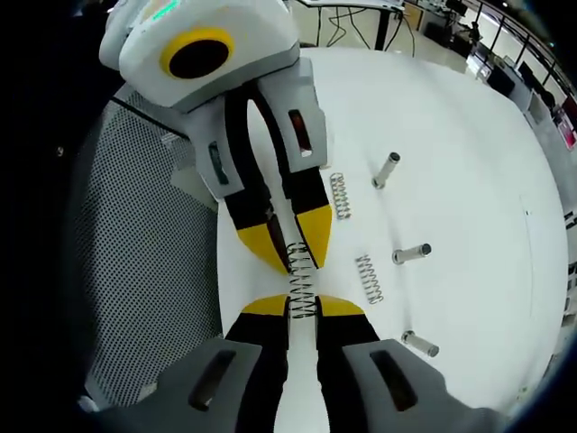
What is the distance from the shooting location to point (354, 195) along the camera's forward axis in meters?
0.214

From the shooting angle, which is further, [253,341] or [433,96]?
[433,96]

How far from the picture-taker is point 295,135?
0.314 ft

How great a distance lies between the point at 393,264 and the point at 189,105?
225 millimetres

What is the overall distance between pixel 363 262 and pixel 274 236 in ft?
0.383

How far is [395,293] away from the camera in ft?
0.572

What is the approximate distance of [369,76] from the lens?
29.5 cm

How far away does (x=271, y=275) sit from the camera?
0.630ft

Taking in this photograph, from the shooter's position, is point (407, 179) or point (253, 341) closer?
point (253, 341)

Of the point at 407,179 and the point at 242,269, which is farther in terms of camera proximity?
the point at 407,179

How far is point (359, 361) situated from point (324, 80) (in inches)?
15.20

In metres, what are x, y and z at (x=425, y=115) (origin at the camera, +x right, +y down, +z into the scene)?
(0.236, -0.181, 0.254)

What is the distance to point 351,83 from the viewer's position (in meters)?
0.286

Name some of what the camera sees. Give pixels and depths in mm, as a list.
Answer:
- bare pin [411,253]: 150 mm

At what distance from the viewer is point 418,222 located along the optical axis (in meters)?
0.197

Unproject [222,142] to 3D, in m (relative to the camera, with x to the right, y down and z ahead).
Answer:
(-0.042, -0.041, 0.098)

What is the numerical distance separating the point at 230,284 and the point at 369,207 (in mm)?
178

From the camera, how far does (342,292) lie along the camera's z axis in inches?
7.12
